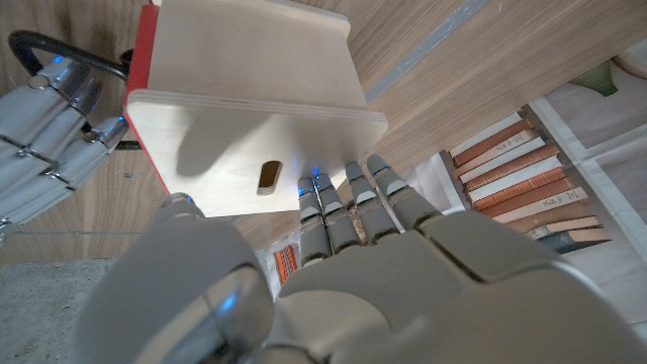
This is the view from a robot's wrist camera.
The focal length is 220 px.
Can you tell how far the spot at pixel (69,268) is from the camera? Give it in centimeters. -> 54.6 cm.
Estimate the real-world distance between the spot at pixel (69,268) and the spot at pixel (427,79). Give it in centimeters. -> 84.4 cm.
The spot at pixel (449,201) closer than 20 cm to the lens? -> No.
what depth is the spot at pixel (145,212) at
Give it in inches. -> 16.0 in.
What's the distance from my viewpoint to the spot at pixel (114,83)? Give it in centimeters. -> 20.0 cm.
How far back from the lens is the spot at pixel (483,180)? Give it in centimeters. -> 41.0 cm.
